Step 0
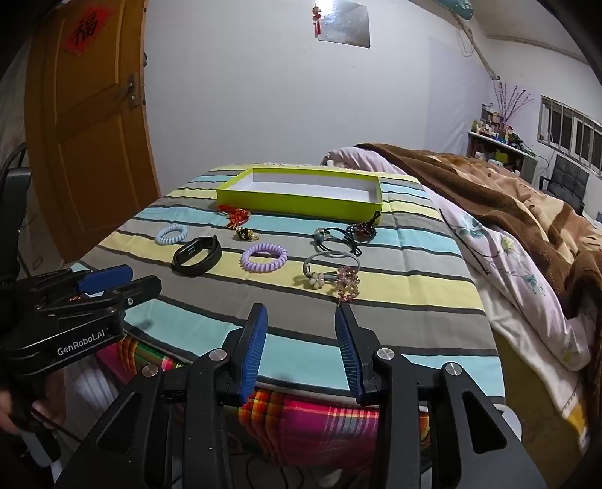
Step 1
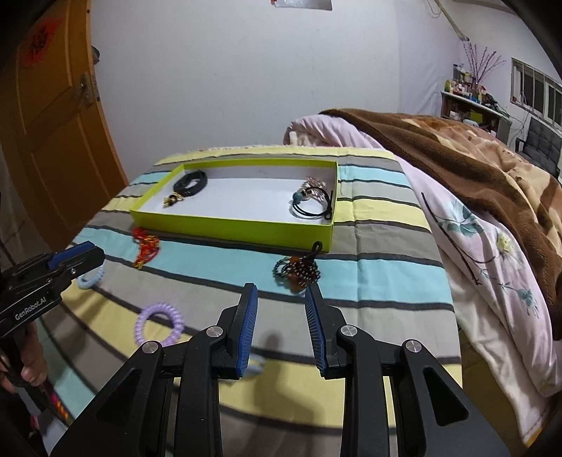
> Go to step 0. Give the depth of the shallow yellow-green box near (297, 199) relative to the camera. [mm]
345 mm
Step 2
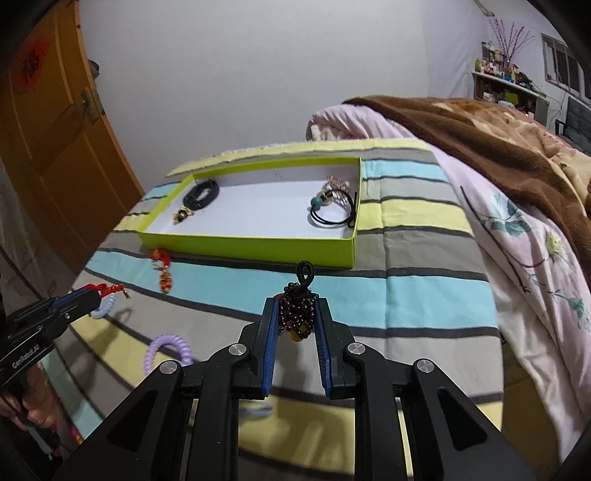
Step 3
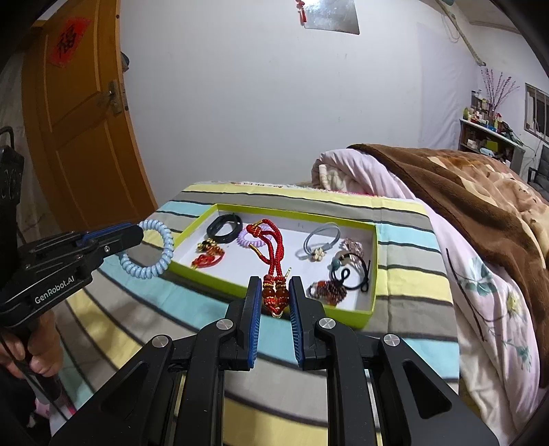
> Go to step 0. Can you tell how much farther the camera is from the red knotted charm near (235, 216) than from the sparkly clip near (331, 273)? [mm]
105 mm
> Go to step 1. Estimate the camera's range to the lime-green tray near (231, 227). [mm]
219 mm
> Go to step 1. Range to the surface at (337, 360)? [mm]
67 mm
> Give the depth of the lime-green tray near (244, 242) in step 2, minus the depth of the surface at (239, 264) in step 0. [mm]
-66 mm
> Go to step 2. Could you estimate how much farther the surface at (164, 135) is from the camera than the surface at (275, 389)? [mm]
913 mm
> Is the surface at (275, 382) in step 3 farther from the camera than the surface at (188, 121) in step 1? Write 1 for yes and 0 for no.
0
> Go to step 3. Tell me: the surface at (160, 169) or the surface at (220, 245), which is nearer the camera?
the surface at (220, 245)
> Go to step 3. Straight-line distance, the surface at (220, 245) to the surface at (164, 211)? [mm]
216 mm
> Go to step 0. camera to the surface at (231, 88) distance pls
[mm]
1084 mm
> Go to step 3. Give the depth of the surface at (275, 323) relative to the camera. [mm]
214 mm
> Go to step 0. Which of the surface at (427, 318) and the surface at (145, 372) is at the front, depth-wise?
the surface at (145, 372)
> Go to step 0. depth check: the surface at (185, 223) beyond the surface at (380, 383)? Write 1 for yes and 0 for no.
1
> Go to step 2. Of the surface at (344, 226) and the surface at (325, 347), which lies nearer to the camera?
the surface at (325, 347)
